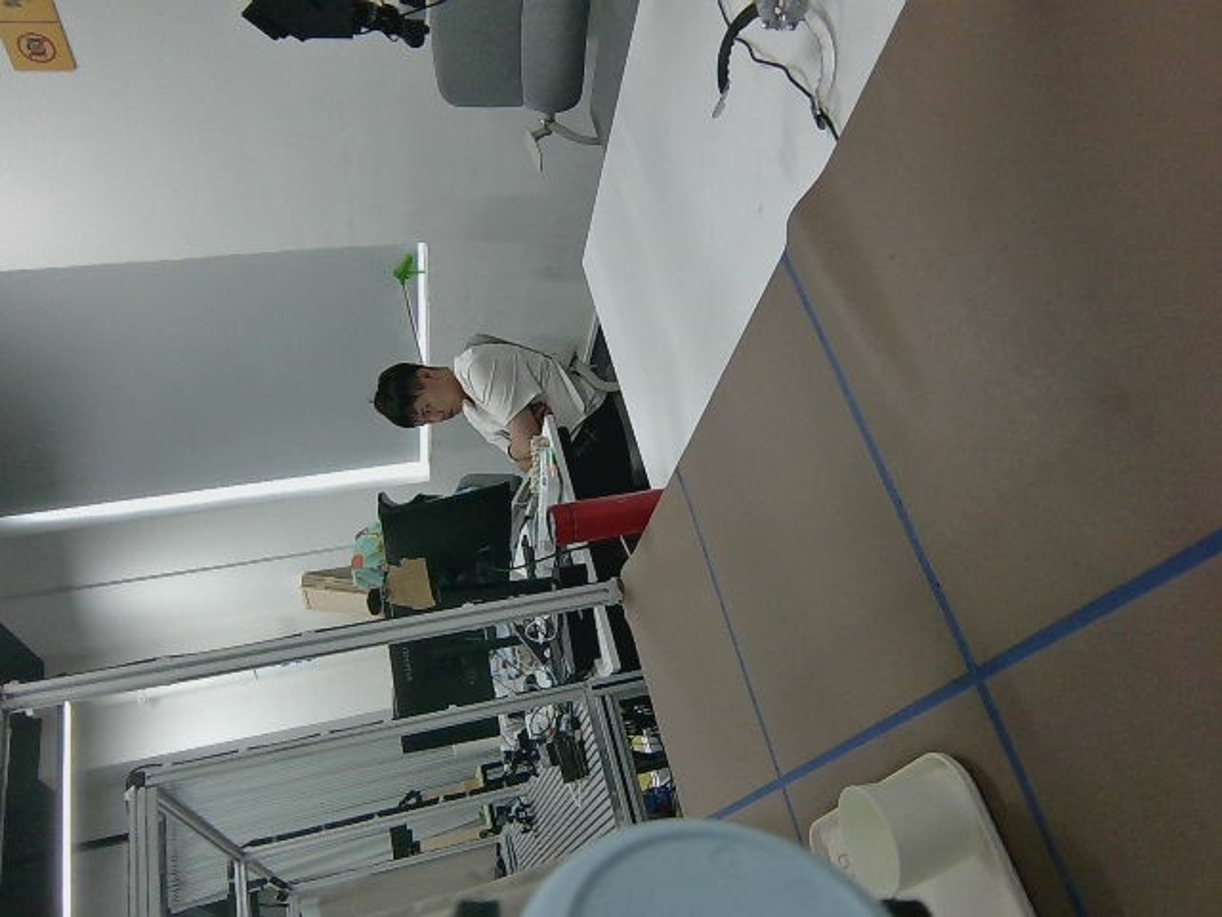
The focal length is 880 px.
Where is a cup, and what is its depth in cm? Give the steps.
Position in the image: (909, 826)
Edge pixels: (845, 847), (976, 814)
Span in pixels = √((976 − 845)² + (847 − 814)²) = 135 px
Real span ≈ 10.0 cm
Distance = focal length × real span ÷ span in pixels = 880 × 10.0 ÷ 135 = 65.2 cm
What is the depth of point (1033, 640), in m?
0.57
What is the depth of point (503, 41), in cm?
247.1
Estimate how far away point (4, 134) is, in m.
2.56
